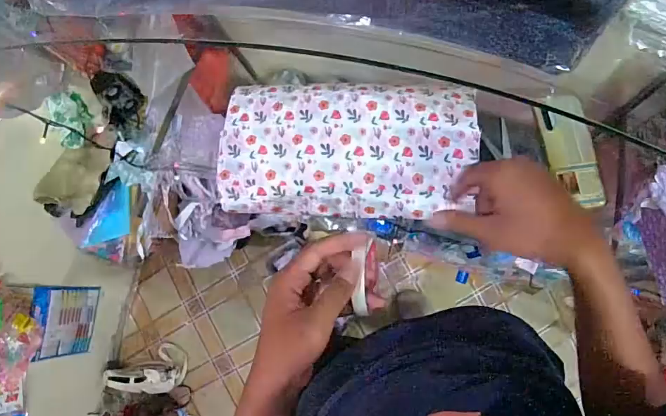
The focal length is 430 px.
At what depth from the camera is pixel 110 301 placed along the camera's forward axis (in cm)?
146.2

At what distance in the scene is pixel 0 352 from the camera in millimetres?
850

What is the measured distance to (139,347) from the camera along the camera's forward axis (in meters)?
1.486

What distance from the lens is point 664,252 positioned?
1.404ft

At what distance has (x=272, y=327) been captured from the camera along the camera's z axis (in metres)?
0.354

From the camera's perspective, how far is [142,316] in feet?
5.010

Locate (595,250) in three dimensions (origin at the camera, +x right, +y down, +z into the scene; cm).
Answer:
(21.3, 2.8, 30.4)

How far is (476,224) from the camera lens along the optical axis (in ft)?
1.155

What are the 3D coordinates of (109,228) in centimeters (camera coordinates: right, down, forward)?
(-59.1, 3.8, 104.0)

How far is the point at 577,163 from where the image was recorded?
50.7 centimetres

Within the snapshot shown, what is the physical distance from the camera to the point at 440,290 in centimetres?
148.6

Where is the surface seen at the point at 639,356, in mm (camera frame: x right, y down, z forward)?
(270, 119, 292)
